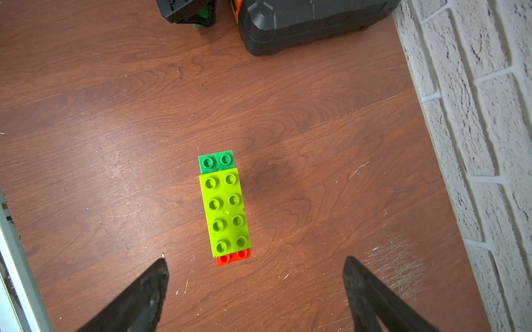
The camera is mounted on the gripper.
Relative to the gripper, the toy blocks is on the left.
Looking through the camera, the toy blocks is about 15.1 centimetres away.
